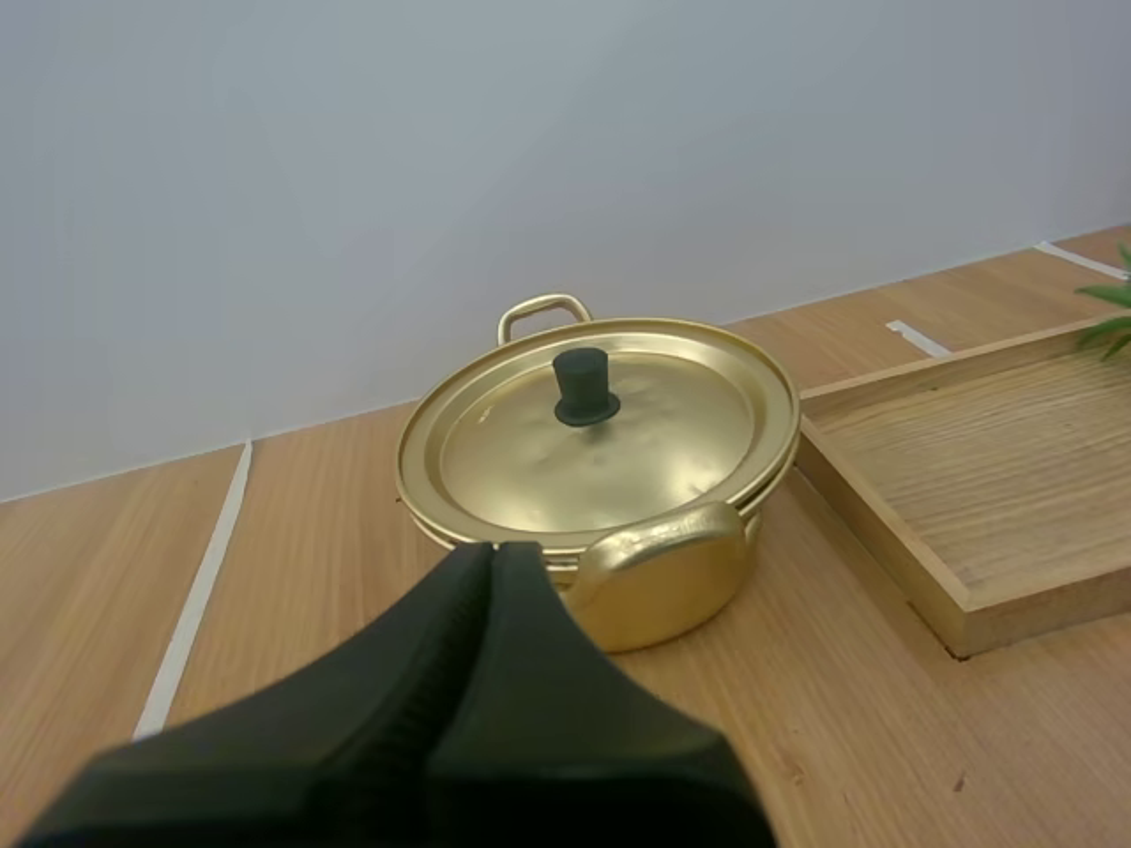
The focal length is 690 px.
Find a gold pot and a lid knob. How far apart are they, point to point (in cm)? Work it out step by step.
Gold pot: at (633, 451), depth ≈ 26.3 cm
Lid knob: at (587, 401), depth ≈ 28.0 cm
Difference across the image ≈ 2.6 cm
Depth difference = 28.0 − 26.3 = 1.7 cm
Total distance = √(difference across the image² + depth difference²) = √(2.6² + 1.7²) = 3.1 cm
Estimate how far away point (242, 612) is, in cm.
33.3
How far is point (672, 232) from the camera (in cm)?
47.4
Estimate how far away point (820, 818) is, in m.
0.211
